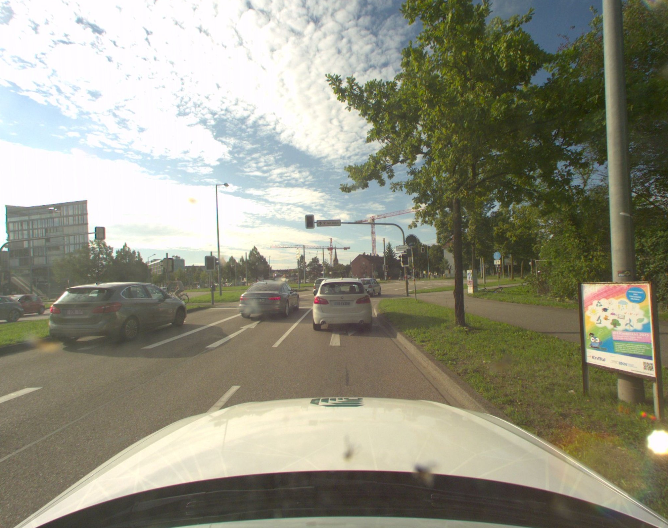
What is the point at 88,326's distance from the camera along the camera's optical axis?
7.41m

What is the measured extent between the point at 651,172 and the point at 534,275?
10.1m

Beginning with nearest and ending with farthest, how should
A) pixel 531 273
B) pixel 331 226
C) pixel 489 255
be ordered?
pixel 531 273 < pixel 331 226 < pixel 489 255

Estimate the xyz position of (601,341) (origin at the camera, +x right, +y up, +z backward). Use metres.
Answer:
(2.78, -0.80, -3.33)

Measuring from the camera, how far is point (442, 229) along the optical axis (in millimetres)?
32533

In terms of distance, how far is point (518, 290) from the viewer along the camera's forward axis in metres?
20.5

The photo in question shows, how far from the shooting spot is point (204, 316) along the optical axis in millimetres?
14103

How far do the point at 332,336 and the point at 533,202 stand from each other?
20.8ft

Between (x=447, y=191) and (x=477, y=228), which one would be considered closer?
(x=447, y=191)

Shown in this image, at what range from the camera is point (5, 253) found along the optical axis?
23908 millimetres

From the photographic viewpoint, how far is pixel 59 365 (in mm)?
6042

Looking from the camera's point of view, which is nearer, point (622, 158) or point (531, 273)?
point (622, 158)

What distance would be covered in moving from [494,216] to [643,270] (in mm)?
24065

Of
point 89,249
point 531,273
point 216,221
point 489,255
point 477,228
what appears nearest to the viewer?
point 531,273

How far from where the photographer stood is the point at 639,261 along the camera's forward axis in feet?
28.1

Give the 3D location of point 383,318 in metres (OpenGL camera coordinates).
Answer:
(1.69, -1.85, -10.95)

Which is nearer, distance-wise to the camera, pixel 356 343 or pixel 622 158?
pixel 622 158

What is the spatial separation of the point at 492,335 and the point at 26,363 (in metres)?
9.44

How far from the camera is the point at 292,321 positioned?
11701mm

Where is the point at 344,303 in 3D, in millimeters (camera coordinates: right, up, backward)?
(292, -1099, -8994)

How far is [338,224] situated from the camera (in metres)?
23.6

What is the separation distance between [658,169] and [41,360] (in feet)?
46.0

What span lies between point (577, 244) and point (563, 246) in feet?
2.02
